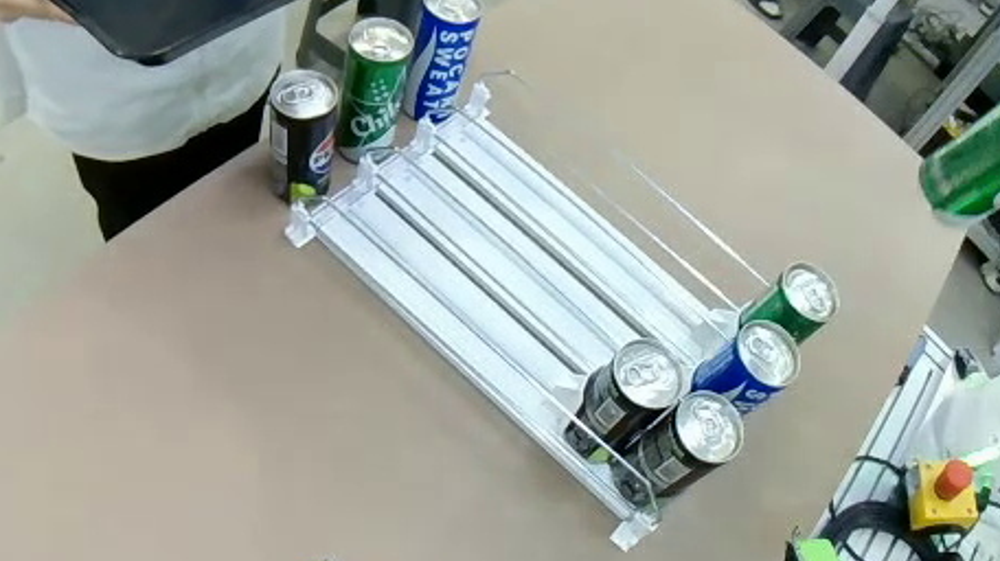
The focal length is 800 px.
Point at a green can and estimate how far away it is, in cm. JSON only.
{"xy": [380, 44], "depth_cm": 59.0}
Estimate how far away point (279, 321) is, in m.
0.610
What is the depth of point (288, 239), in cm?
64.2
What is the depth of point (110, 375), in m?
0.553
